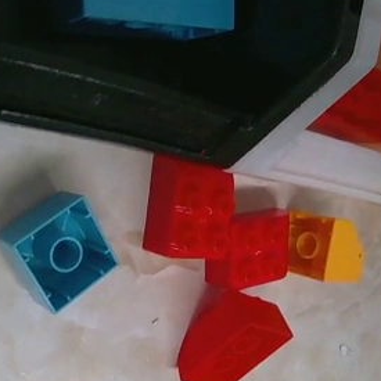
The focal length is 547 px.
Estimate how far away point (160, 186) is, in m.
0.23
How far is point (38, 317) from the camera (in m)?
0.22
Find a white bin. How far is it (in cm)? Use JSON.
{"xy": [358, 175], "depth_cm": 25.1}
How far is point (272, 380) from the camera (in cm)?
30.4
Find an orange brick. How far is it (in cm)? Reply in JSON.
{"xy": [323, 247], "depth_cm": 26.5}
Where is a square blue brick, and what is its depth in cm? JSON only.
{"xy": [57, 250], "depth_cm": 20.2}
